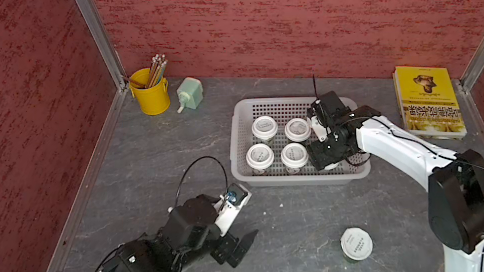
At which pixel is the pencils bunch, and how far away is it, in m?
(158, 65), 1.042 m
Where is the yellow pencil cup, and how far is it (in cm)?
(154, 100), 110.5 cm
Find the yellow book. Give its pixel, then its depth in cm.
(427, 99), 113.4 cm
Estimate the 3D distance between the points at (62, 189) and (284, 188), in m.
0.582
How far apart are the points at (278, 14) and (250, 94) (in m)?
0.278
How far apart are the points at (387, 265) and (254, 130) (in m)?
0.470
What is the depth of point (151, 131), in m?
1.091
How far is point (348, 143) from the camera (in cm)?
71.3
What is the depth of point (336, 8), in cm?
105.5
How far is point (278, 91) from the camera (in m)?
1.208
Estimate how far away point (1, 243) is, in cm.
73.1
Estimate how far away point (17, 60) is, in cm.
77.4
